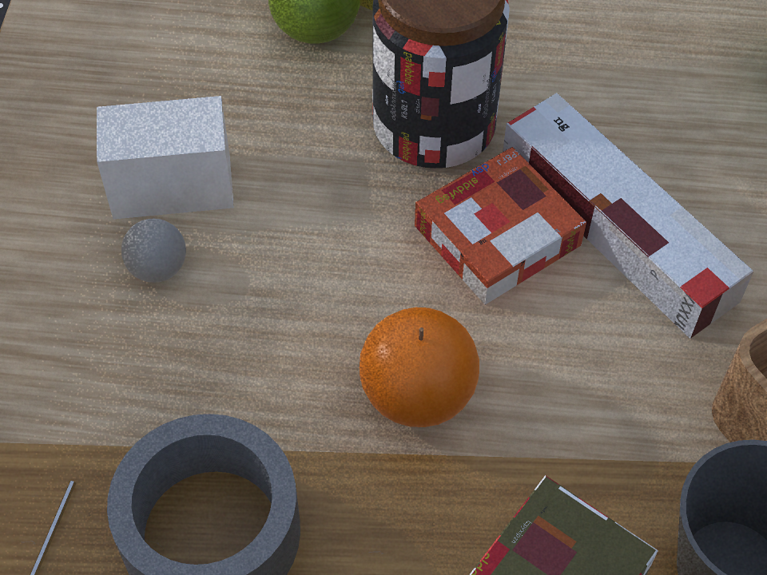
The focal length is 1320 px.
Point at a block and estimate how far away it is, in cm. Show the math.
Location: (164, 157)
Endpoints: (97, 163), (229, 151)
Apparent span = √((229 − 97)² + (163 − 151)²) = 133 px
True span ≈ 8.2 cm
Depth = focal length × true span / apparent span = 1320 × 8.2 / 133 = 81.4 cm
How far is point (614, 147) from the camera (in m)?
0.862
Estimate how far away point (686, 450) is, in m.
0.784
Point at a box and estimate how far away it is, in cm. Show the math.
Location: (498, 224)
Endpoints: (443, 257), (553, 189)
Apparent span = √((553 − 443)² + (257 − 189)²) = 129 px
True span ≈ 8.4 cm
Depth = focal length × true span / apparent span = 1320 × 8.4 / 129 = 86.0 cm
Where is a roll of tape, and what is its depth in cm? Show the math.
Location: (190, 458)
Endpoints: (109, 494), (296, 494)
Apparent span = 296 − 109 = 187 px
True span ≈ 10.2 cm
Depth = focal length × true span / apparent span = 1320 × 10.2 / 187 = 72.0 cm
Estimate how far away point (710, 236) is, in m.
0.823
